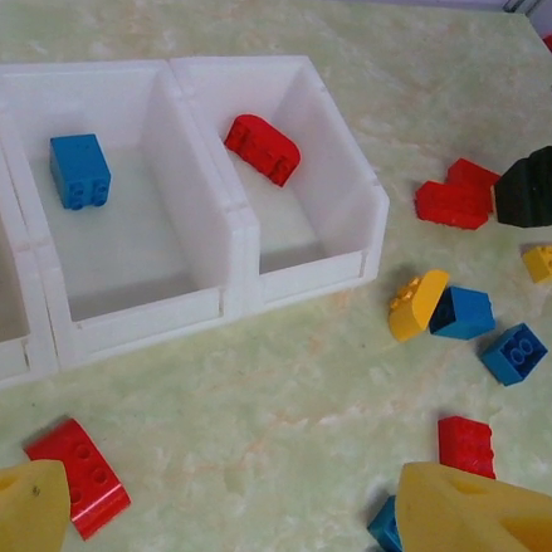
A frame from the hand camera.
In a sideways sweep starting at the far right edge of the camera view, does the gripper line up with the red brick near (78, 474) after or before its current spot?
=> after
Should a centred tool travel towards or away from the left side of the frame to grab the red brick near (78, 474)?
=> towards
